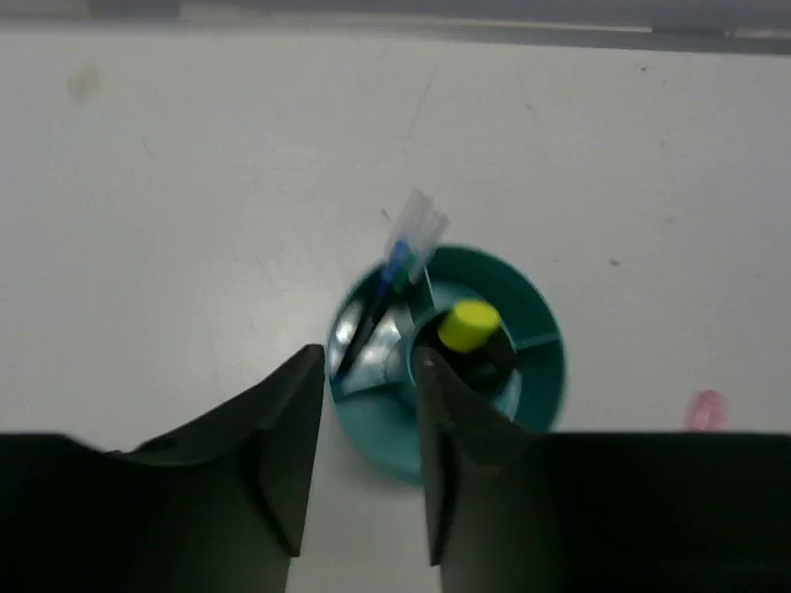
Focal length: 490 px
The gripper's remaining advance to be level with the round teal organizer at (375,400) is 5.6 cm.
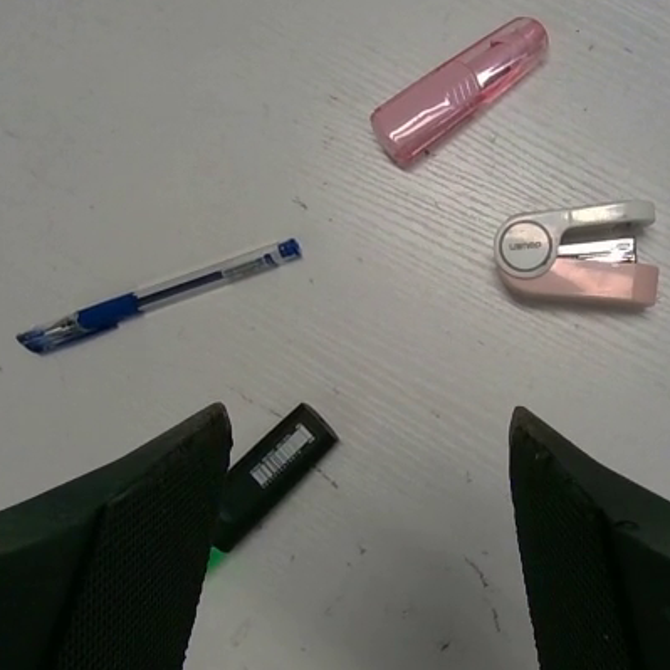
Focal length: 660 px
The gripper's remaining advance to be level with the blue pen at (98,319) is 12.8 cm.
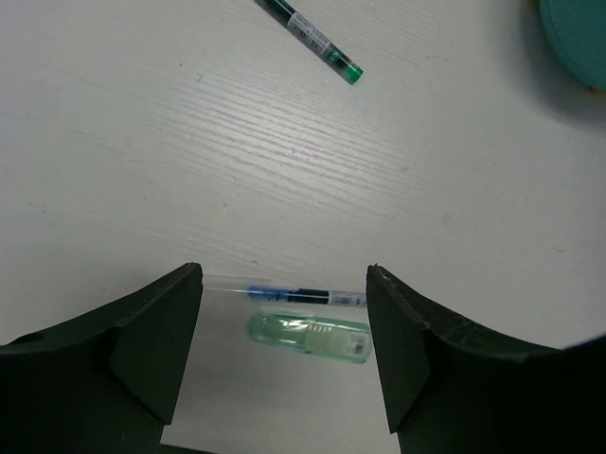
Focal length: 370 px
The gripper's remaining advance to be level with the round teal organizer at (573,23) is 17.7 cm.
